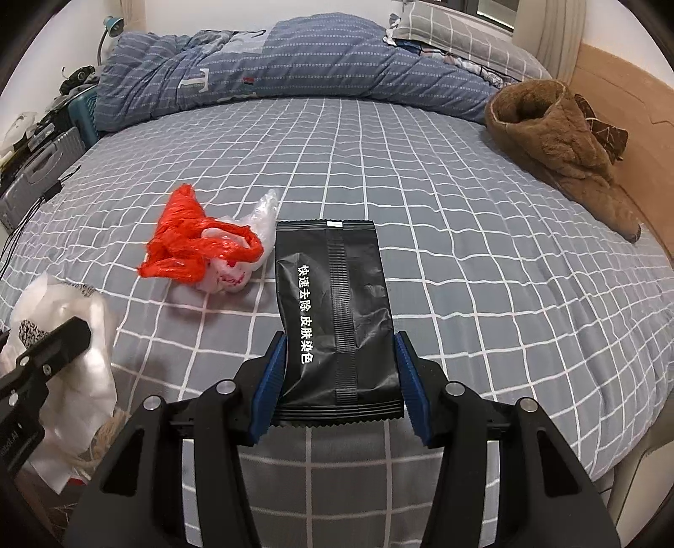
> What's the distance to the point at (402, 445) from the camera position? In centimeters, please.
about 13.9 cm
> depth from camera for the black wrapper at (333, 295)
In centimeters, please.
about 12.9 cm
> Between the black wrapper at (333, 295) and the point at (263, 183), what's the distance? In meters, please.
about 0.256 m
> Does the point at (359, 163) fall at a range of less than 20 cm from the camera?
no
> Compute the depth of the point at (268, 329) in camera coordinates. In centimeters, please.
about 19.5 cm
